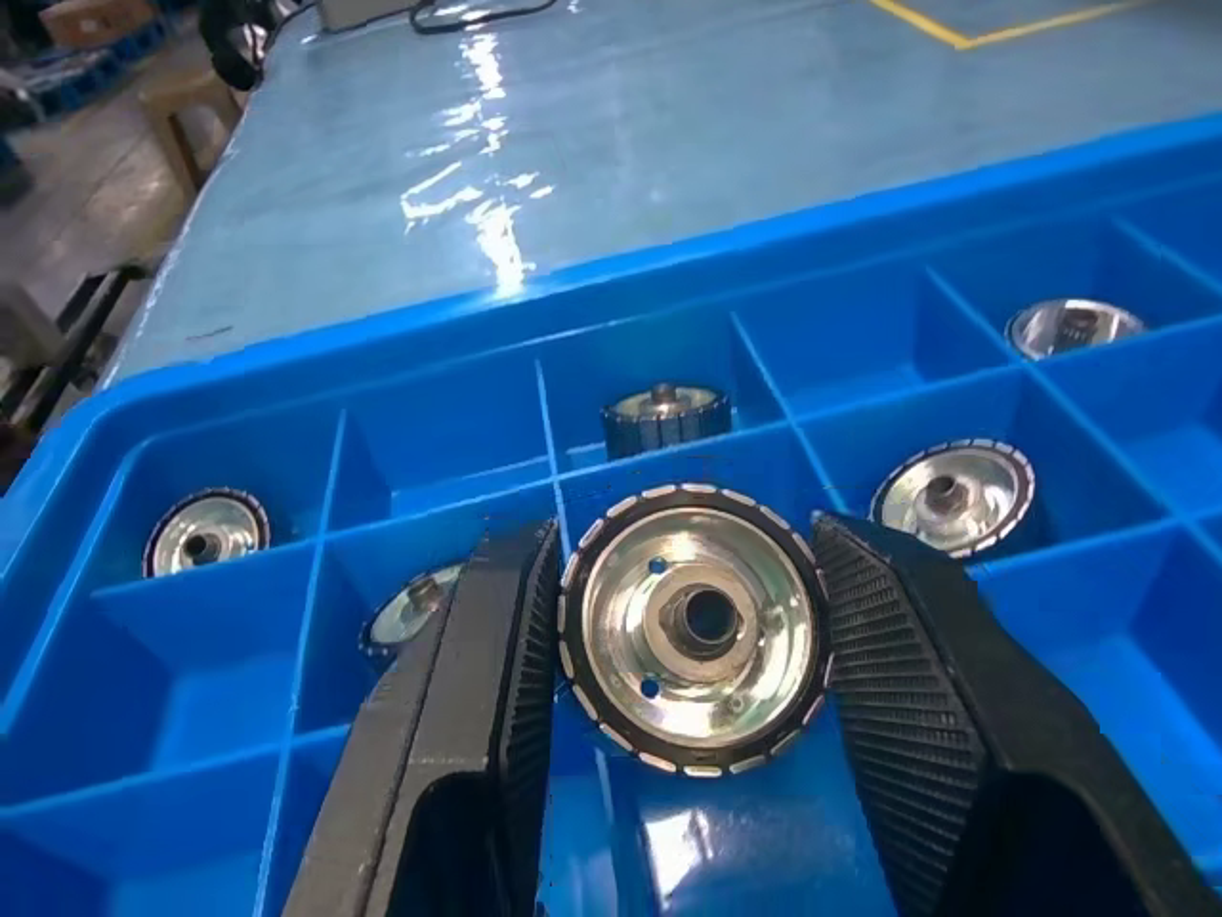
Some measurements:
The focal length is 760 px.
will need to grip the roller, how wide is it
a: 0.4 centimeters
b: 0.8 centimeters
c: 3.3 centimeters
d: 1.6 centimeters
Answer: c
